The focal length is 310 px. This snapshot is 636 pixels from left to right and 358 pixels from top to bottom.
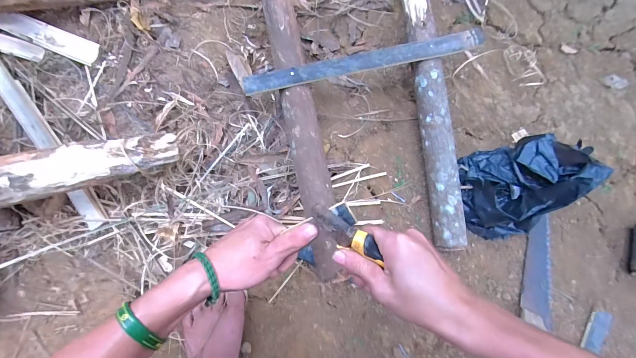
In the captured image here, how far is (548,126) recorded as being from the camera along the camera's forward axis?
0.60 metres

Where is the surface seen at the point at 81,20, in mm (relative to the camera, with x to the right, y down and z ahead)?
(-434, -291, 577)

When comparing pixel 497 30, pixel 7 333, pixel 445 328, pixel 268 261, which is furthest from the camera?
pixel 497 30

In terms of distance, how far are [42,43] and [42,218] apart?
32.1 cm

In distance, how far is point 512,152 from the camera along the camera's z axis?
1.625 feet

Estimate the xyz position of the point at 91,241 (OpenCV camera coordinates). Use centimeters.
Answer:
(-37.8, 10.3, 52.2)

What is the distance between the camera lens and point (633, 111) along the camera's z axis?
61.7cm

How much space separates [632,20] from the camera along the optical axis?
678 millimetres

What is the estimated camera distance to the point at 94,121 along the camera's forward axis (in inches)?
21.53

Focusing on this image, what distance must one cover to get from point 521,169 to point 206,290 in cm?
47.7

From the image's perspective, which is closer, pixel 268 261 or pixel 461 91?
pixel 268 261

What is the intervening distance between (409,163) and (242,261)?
0.38m

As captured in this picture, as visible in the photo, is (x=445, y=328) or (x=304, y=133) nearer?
(x=445, y=328)

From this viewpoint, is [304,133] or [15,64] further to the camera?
[15,64]

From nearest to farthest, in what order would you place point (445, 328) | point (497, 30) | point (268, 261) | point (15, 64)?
point (445, 328) → point (268, 261) → point (15, 64) → point (497, 30)

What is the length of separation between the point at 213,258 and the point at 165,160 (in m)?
0.22

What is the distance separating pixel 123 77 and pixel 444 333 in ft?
2.09

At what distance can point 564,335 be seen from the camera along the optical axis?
538mm

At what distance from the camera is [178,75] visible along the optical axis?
0.58 m

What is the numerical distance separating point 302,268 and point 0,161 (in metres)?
0.45

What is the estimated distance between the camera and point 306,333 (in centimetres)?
52.7

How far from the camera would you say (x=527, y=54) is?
0.63 metres

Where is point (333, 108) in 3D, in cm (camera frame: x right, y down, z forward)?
(3.0, -13.4, 59.7)
